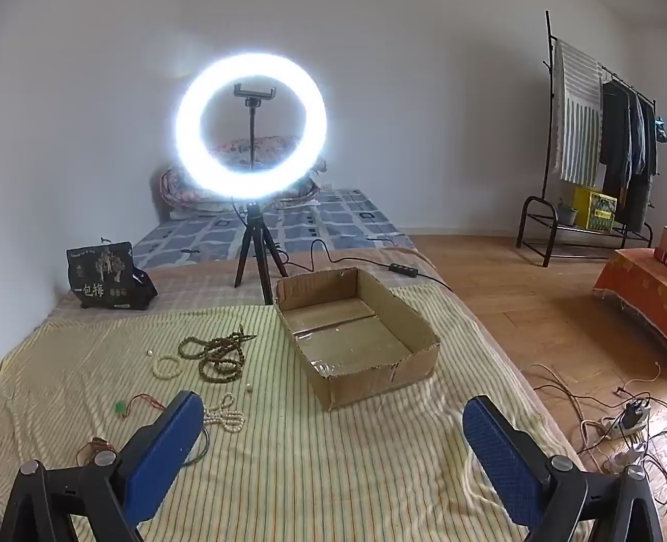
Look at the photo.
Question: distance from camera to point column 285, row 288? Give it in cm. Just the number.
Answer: 55.3

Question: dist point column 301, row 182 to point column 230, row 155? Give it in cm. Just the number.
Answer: 33.6

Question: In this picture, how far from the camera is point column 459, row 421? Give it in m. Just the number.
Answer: 0.324

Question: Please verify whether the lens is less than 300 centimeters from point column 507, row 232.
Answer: Yes.

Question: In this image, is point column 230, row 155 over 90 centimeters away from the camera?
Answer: Yes.

